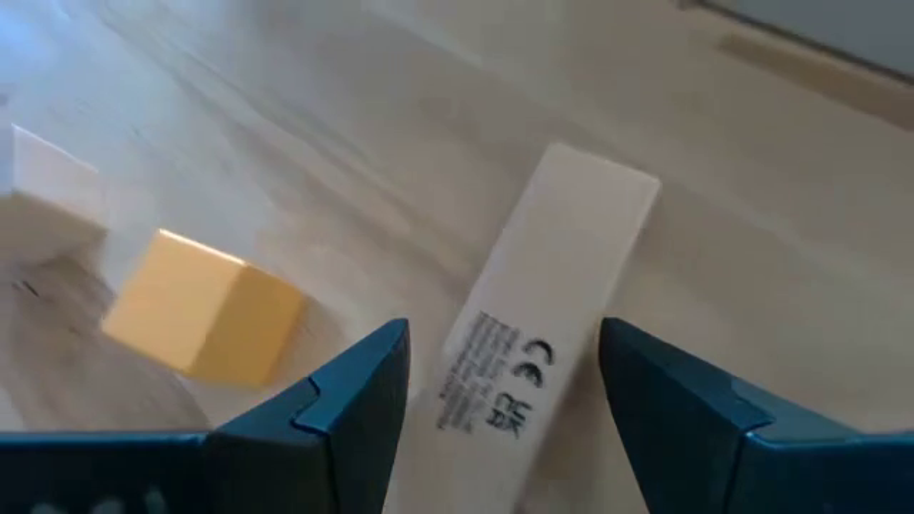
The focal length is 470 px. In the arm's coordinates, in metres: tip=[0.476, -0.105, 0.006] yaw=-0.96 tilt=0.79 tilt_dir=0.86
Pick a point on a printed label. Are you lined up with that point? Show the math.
Printed label: pixel (496, 374)
Going straight down, the gripper lands at: (513, 341)
Error right in the image ≈ -0.004 m
Error up in the image ≈ -0.008 m
Image right, in the arm's axes = (cos(yaw), sin(yaw)) = (cos(-0.96), sin(-0.96)) = (0.574, -0.819)
Image up, in the arm's axes = (-sin(yaw), cos(yaw)) = (0.819, 0.574)
Move = error right * image right + error up * image up = -0.004 * (0.574, -0.819) + (-0.008) * (0.819, 0.574) = (-0.009, -0.001) m
Target = tip + move = (0.476, -0.105) + (-0.009, -0.001) = (0.467, -0.106) m
Distance to move = sqrt((-0.009)^2 + (-0.001)^2) = 0.009 m
Lined up (within 0.02 m)? 0.009 < 0.02, so yes
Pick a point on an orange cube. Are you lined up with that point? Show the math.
Orange cube: pixel (207, 309)
Going straight down, the gripper lands at: (513, 341)
Error right in the image ≈ -0.068 m
Error up in the image ≈ 0.006 m
Image right, in the arm's axes = (cos(yaw), sin(yaw)) = (cos(-0.96), sin(-0.96)) = (0.574, -0.819)
Image up, in the arm's axes = (-sin(yaw), cos(yaw)) = (0.819, 0.574)
Move = error right * image right + error up * image up = -0.068 * (0.574, -0.819) + 0.006 * (0.819, 0.574) = (-0.034, 0.059) m
Target = tip + move = (0.476, -0.105) + (-0.034, 0.059) = (0.442, -0.046) m
Distance to move = sqrt((-0.034)^2 + 0.059^2) = 0.068 m
Lined up (within 0.02 m)? 0.068 >= 0.02, so no
